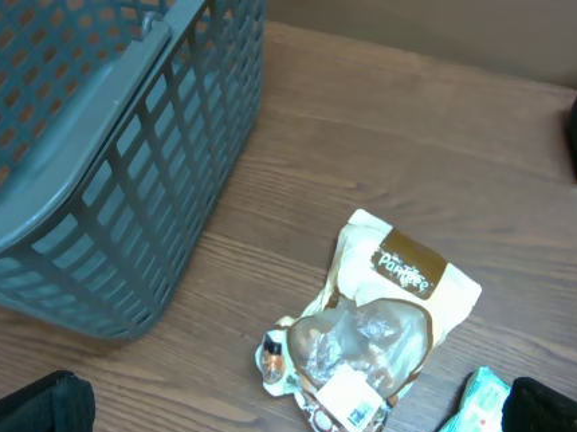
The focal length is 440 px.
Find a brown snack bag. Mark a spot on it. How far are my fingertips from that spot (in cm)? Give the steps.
Where the fingertips would meet: pixel (290, 397), depth: about 9.5 cm
Brown snack bag: pixel (341, 356), depth: about 39.0 cm
Ahead = object depth - fingertip depth = 39.0 - 9.5 = 29.5 cm
Right of the fingertips: about 4.3 cm
Down from the fingertips: about 6.7 cm
Distance = sqrt(ahead^2 + right^2 + down^2) = sqrt(29.5^2 + 4.3^2 + 6.7^2) = 30.6 cm
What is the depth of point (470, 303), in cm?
44.6
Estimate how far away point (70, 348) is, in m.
0.434
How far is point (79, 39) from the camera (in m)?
0.545
